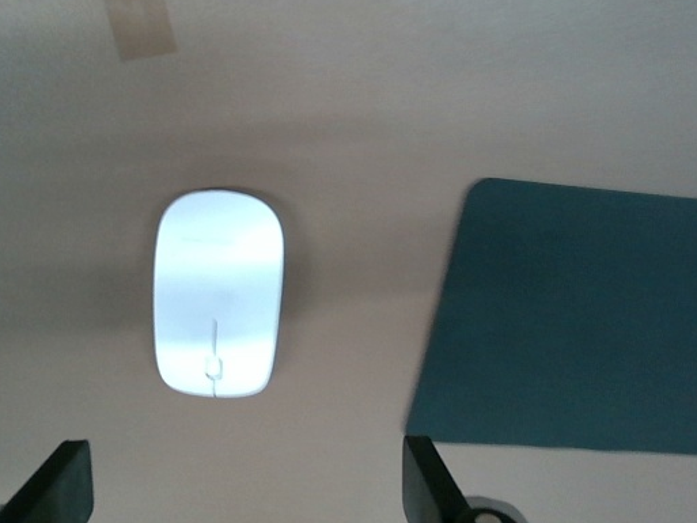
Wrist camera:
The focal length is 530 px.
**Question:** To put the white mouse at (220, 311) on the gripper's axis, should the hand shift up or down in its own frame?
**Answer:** up

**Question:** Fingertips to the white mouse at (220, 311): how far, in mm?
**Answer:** 95 mm

